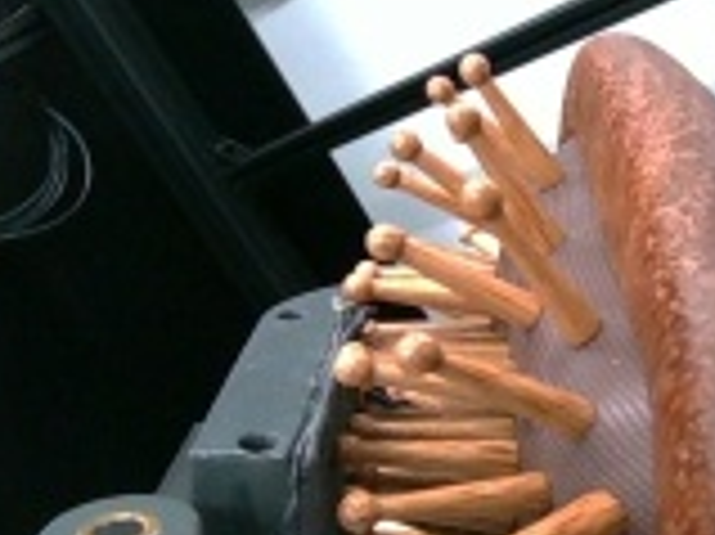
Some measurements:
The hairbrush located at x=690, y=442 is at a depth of 0.07 metres.
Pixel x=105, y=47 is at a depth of 1.40 metres.
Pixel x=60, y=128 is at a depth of 1.48 metres.
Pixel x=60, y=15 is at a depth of 1.41 metres.
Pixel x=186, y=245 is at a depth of 1.56 metres.
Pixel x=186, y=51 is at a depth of 1.44 metres.
